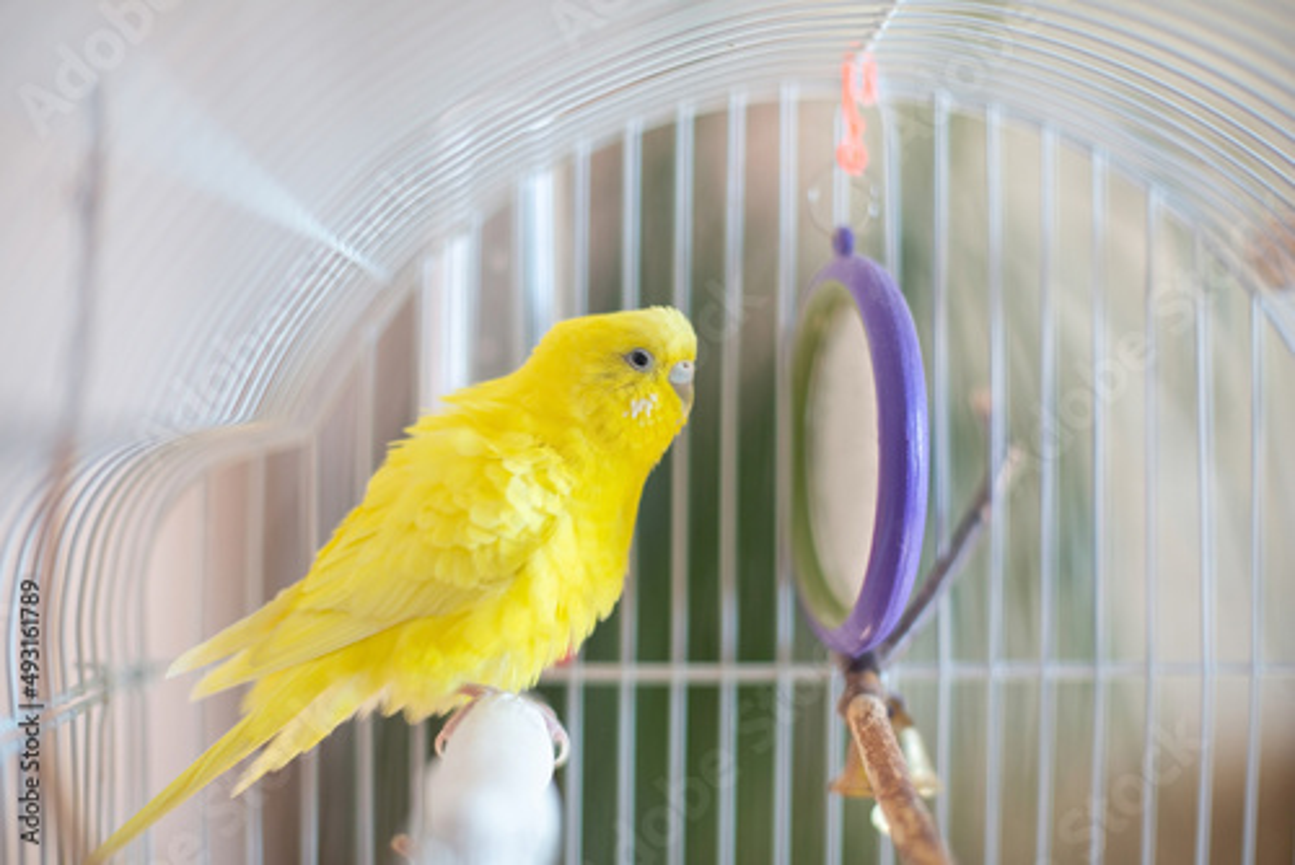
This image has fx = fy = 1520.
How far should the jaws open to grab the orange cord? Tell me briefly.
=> Edge to edge, the orange cord spans 0.007 m.
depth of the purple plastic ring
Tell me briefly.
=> The camera sees the purple plastic ring at a depth of 0.314 m.
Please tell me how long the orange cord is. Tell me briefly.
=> The longest measurement of the orange cord is around 0.028 m.
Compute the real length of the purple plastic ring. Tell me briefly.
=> In real life, the purple plastic ring is about 0.089 m long.
